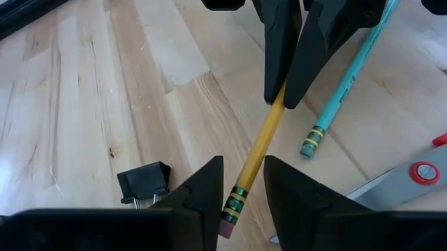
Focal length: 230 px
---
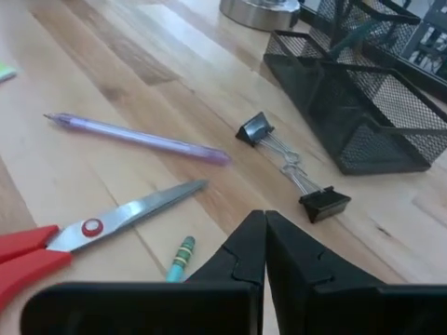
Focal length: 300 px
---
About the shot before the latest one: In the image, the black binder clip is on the left.
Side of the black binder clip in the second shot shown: right.
